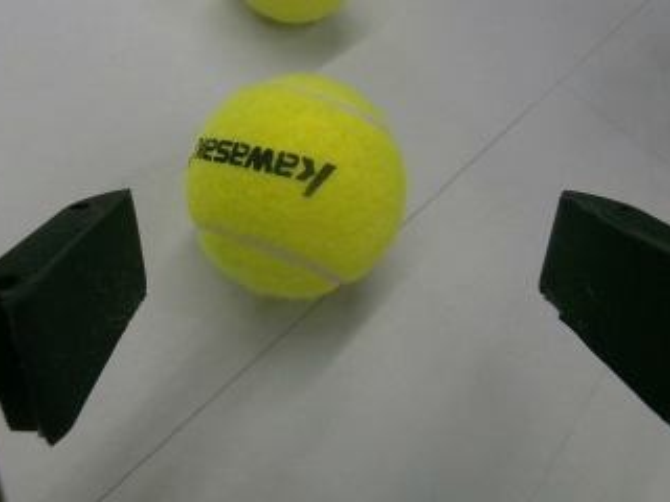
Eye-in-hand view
1. Jaw opening for the tennis ball located at column 296, row 176?
a) 0.06 m b) 0.02 m c) 0.03 m
a
2. Say the depth of the tennis ball located at column 296, row 176.
a) 0.11 m b) 0.06 m c) 0.03 m d) 0.21 m
a
